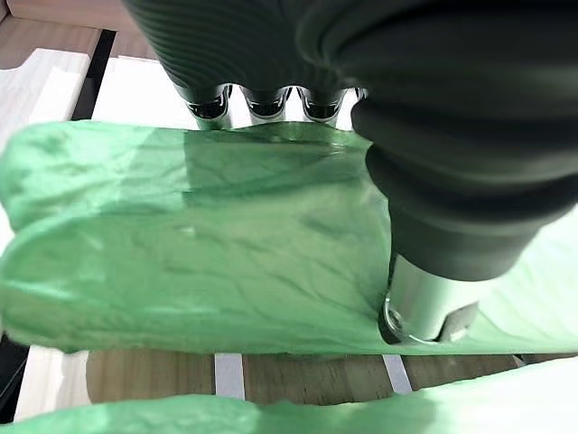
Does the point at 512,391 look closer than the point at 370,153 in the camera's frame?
No

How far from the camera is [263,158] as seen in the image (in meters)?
0.120

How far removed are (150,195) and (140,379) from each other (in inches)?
2.95

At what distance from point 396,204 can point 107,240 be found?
104 millimetres

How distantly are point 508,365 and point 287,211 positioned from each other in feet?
0.426

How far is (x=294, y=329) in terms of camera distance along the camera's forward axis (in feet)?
0.338

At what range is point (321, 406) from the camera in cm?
11.4

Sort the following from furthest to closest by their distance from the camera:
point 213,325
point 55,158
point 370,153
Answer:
point 55,158
point 213,325
point 370,153

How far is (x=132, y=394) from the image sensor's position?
11.3 cm

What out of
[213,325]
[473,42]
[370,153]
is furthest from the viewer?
[213,325]

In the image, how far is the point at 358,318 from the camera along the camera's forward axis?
0.346 ft

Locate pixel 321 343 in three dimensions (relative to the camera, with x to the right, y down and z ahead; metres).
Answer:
(0.010, 0.040, 0.104)

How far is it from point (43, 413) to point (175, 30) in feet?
0.440

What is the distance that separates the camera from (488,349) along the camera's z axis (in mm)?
119

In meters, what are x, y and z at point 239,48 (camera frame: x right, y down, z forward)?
(-0.014, -0.047, 0.072)

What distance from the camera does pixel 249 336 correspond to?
0.101m

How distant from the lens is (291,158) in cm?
12.1

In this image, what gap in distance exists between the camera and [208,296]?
4.03 inches

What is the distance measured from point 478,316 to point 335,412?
0.231ft

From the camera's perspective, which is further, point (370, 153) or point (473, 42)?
point (370, 153)

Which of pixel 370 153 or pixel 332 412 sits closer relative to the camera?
pixel 370 153

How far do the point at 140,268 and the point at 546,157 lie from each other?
115mm

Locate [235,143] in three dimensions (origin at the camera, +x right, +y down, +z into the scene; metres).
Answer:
(-0.026, -0.038, 0.121)
